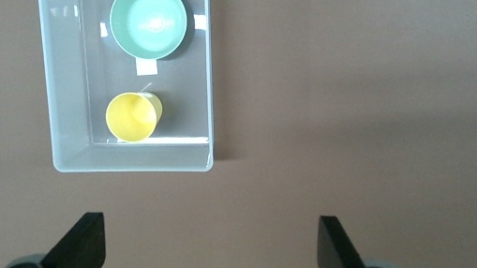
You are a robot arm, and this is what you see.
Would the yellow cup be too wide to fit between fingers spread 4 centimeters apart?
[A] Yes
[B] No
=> [A] Yes
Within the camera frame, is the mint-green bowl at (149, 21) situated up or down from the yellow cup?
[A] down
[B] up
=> [B] up
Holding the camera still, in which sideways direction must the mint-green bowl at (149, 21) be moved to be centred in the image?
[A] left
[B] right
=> [B] right
